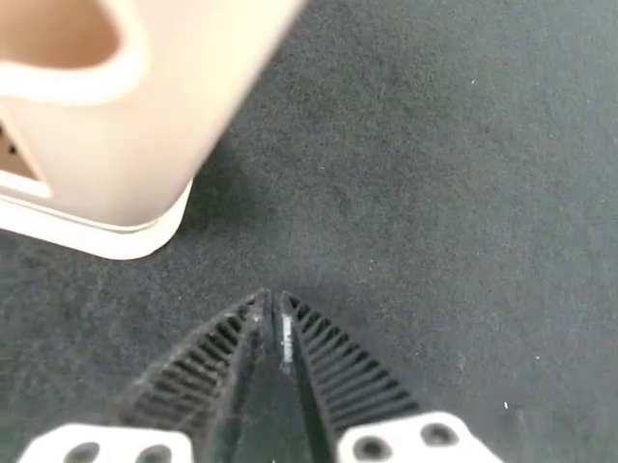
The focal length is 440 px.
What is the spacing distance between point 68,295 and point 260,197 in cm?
6.2

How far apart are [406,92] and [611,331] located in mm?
135

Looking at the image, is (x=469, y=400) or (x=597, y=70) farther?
(x=597, y=70)

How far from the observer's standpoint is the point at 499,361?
0.165 m

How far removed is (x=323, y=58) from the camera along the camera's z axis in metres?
0.163

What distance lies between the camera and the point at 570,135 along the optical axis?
0.202 metres

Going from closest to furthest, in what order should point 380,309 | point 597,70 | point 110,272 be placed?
1. point 110,272
2. point 380,309
3. point 597,70

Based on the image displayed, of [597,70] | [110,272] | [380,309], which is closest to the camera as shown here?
[110,272]

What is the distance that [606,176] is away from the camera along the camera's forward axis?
20.5cm

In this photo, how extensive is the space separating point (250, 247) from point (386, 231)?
5.1 centimetres

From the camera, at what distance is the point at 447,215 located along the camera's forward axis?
170 mm

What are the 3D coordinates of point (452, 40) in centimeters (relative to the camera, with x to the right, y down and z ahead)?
(6.4, -7.8, 18.8)

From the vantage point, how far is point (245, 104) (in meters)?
0.148

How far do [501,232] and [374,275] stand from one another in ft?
0.202

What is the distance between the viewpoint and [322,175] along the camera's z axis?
15.4 centimetres

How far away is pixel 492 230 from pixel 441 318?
44mm

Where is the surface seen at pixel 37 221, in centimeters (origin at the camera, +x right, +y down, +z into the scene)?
(-7.0, -0.1, 11.7)

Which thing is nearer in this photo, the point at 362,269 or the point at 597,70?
the point at 362,269

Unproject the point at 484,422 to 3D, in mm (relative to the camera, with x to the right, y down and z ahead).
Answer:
(65, 71, 157)

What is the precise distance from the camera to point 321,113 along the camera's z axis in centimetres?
15.8

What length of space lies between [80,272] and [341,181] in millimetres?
87

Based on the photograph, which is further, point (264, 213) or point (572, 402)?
point (572, 402)

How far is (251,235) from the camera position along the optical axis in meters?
0.140
